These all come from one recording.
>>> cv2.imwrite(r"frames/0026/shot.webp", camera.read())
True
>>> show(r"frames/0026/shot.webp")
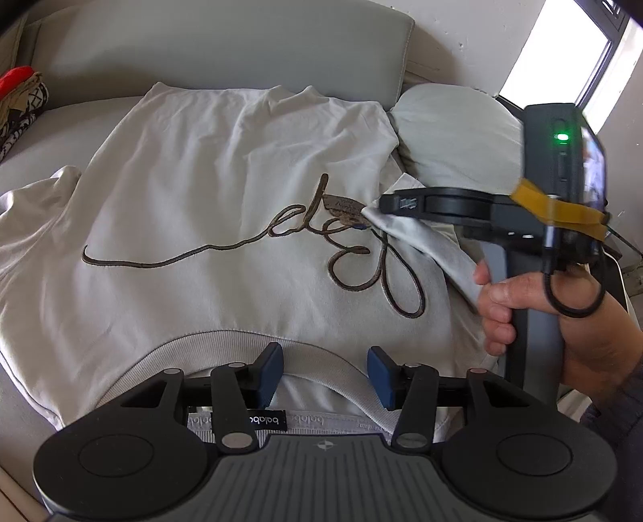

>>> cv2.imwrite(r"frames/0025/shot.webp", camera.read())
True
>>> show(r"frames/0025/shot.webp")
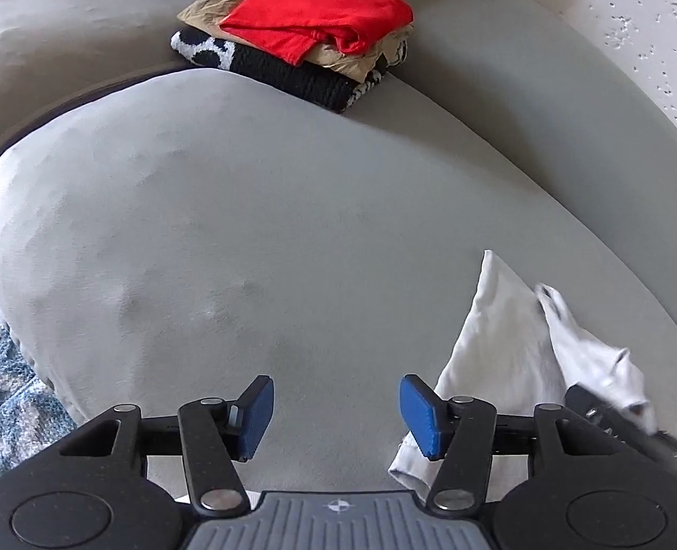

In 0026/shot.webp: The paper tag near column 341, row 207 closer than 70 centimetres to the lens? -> yes
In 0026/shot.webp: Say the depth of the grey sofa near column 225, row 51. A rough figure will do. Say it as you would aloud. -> forty-one centimetres
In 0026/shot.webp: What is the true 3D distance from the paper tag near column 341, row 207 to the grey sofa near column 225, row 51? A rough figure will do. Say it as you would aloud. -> forty-three centimetres
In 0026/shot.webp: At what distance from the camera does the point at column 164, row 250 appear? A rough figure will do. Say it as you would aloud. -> twenty centimetres
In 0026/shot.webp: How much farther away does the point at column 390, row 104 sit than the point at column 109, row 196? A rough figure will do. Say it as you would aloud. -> thirty centimetres
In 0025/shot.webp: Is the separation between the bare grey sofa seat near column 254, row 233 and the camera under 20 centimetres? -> no
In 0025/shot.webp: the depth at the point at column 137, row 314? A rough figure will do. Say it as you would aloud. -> twenty-one centimetres
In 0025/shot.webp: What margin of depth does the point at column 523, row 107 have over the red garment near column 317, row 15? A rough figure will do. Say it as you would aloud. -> seventeen centimetres
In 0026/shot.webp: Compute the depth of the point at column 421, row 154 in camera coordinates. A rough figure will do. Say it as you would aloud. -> forty-one centimetres
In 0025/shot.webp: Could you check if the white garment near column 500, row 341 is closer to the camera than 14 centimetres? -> no
